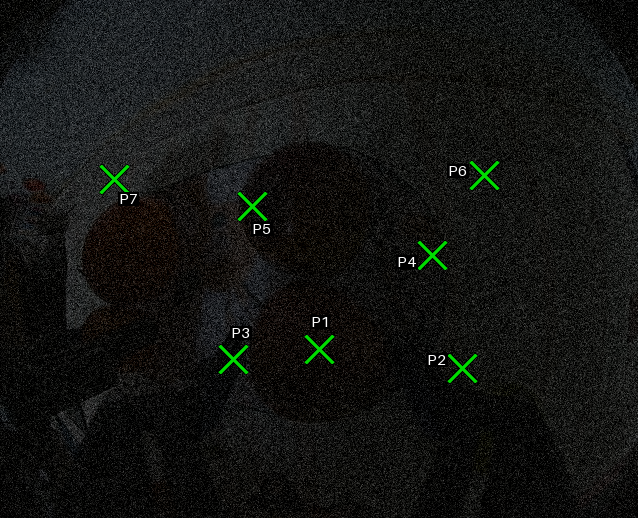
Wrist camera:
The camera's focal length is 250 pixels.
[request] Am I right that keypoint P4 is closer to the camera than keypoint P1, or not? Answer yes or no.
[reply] No.
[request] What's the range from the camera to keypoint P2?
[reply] 12.8 centimetres.
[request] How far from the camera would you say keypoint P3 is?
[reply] 9.4 centimetres.
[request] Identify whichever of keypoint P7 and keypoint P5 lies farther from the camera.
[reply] Keypoint P7.
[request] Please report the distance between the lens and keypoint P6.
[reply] 13.3 centimetres.
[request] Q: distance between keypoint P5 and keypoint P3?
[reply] 6.4 centimetres.
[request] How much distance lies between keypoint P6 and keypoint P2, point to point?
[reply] 13.1 centimetres.
